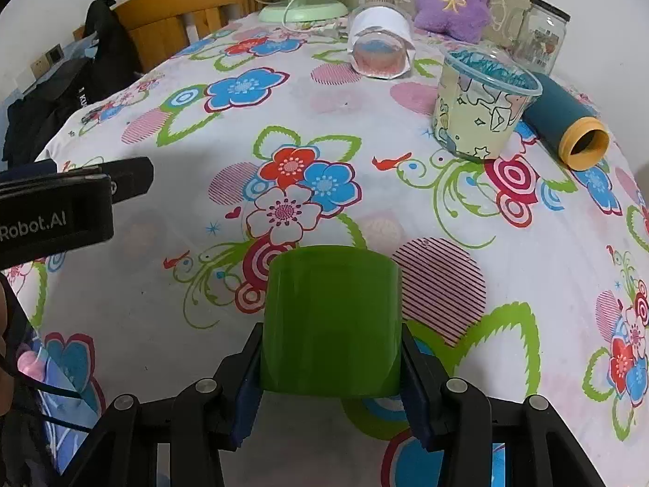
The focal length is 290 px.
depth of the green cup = 84 mm
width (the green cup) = 44 mm
